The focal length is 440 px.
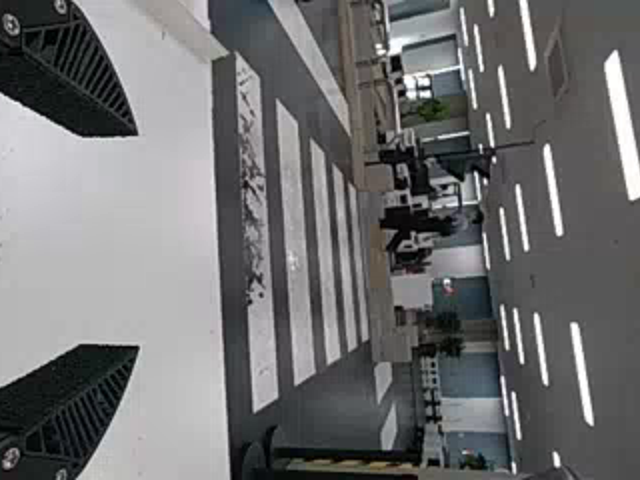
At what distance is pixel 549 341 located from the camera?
7344 mm

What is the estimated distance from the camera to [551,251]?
261.36 inches

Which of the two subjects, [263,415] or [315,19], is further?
[315,19]

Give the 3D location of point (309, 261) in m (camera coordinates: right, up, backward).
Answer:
(-0.107, -0.188, -3.906)

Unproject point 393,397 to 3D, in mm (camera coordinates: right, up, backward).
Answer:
(1341, -2930, -8209)

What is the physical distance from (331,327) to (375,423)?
250.1 centimetres

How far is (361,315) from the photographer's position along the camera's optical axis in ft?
19.636

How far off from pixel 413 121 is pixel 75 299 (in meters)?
13.720

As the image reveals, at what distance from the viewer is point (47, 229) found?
1.300 feet

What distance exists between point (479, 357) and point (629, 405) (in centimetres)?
966.3

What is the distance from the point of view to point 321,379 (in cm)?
384.7

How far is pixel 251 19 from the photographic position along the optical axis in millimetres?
3124

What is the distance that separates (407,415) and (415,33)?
10.082 m

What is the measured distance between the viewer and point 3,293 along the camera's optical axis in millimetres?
346

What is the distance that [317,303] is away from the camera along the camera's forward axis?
13.139 feet

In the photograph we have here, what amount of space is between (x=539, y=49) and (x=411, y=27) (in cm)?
720.2

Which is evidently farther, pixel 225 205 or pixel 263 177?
pixel 263 177

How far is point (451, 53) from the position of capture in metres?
12.199

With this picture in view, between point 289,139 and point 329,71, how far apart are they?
8.058 feet

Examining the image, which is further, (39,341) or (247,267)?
(247,267)

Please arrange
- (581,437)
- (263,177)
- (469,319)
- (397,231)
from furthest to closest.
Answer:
(469,319), (397,231), (581,437), (263,177)

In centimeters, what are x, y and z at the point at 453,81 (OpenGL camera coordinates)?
(385.4, 465.2, -1293.6)

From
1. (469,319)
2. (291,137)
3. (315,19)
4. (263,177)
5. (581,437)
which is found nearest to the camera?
(263,177)
